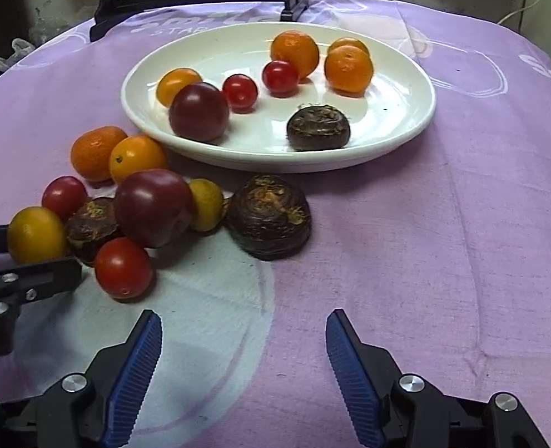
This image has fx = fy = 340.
the point at (135, 80) further from lens than the point at (466, 59)
1: No
2: Yes
-> 1
Let me know the depth of the point at (56, 157).
1: 24.4 cm
2: 13.1 cm
-> 1
Estimate the distance between the camera and the point at (138, 420).
1: 7.0 cm
2: 12.0 cm
3: 4.1 cm
4: 2.4 cm
-> 2
Please determine whether the point at (490, 305) is closer to the camera than the point at (356, 356).
1: Yes
2: No
-> 2
I want to know how far the point at (302, 343) is from the camera.
1: 7.4 cm
2: 14.6 cm
-> 2
